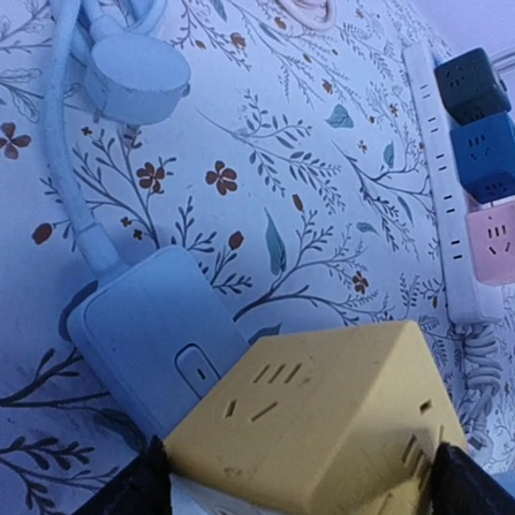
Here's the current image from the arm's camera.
Q: Explaining to a person looking back at the camera: is the yellow cube socket adapter on their right or left relative to the plug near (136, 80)?
A: left
Q: To push the plug aside, should the gripper travel along the right or left part of the frame?
A: left
Q: Measuring distance in pixels from the image's bottom edge, which of the yellow cube socket adapter or the plug is closer?
A: the yellow cube socket adapter
